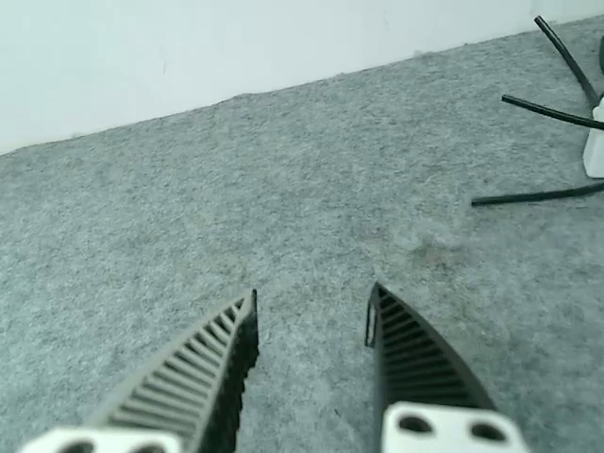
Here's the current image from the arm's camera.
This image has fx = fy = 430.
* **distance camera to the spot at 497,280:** 23.5 cm
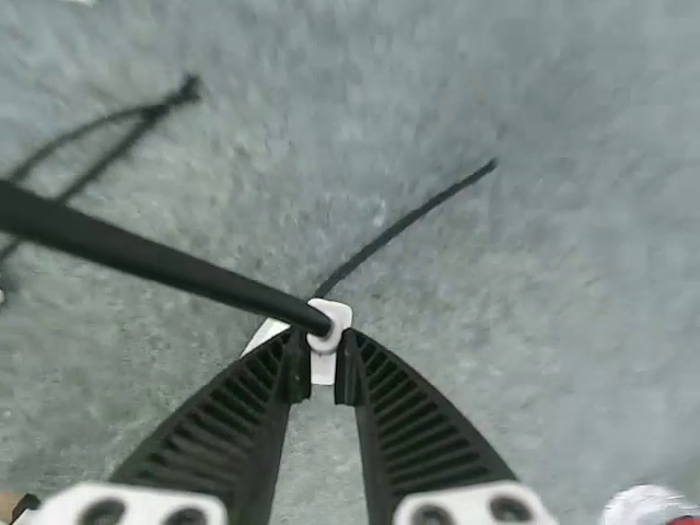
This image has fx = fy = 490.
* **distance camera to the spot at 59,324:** 23.8 cm
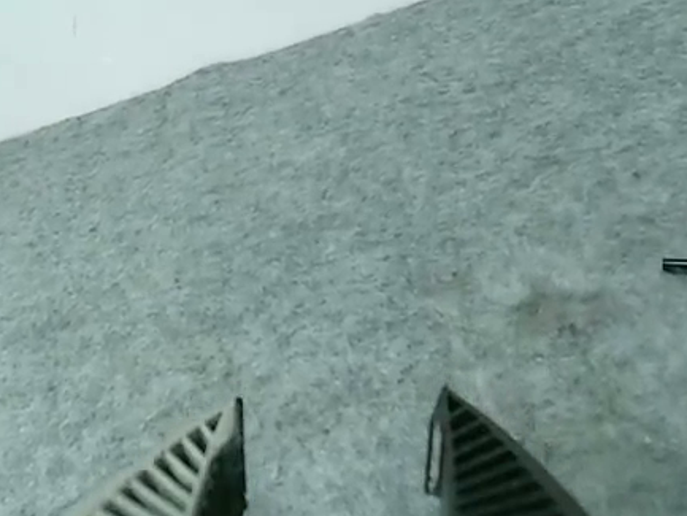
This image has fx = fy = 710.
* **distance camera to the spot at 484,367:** 24.1 cm
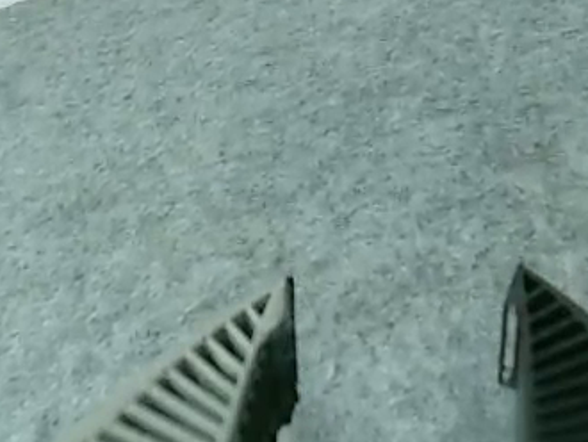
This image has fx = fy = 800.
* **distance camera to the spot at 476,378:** 21.7 cm
